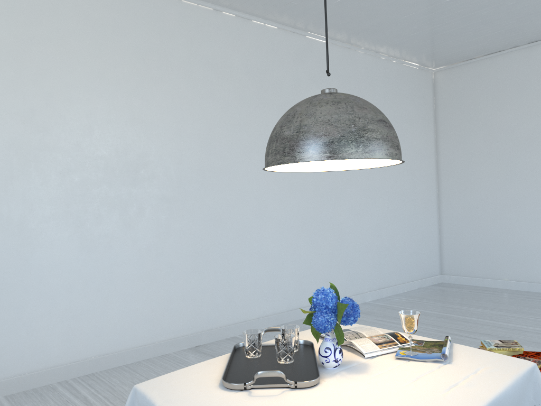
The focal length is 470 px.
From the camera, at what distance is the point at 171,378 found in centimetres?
200

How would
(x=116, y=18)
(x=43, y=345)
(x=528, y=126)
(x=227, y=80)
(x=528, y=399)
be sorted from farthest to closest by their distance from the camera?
(x=528, y=126) → (x=227, y=80) → (x=116, y=18) → (x=43, y=345) → (x=528, y=399)

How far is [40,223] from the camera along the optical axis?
13.1 ft

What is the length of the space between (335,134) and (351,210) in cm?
497

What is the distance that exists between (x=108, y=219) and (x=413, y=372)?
3.25m

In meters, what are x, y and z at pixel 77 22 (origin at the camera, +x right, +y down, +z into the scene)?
(-1.74, -1.70, 4.21)

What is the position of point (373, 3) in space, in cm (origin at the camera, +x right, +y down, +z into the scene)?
(117, -235, 530)

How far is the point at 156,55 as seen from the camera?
15.5ft

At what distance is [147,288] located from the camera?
460cm

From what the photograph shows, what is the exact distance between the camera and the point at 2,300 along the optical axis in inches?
149

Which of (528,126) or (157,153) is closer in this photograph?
(157,153)

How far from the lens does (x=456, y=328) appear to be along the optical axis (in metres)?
5.19

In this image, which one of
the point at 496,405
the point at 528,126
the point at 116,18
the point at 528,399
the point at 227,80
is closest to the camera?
the point at 496,405

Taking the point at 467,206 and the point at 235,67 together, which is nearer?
the point at 235,67

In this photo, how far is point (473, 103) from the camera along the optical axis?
7.59 metres

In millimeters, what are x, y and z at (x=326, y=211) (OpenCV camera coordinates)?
(755, 3, 6287)

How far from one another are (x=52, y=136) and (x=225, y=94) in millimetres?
1946

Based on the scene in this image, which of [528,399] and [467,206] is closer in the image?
[528,399]

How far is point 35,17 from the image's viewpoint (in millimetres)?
3988

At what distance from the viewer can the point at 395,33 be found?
6.25m

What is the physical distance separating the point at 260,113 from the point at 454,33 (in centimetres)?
300

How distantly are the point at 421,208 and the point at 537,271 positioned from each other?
1.92 m

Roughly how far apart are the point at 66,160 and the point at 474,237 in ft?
20.6
